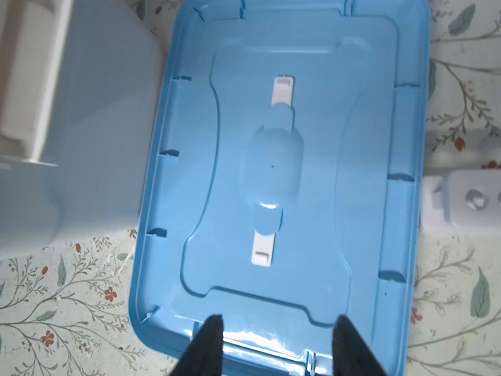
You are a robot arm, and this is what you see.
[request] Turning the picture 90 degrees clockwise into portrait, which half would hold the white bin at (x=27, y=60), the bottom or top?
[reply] top
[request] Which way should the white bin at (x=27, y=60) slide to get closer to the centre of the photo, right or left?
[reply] right
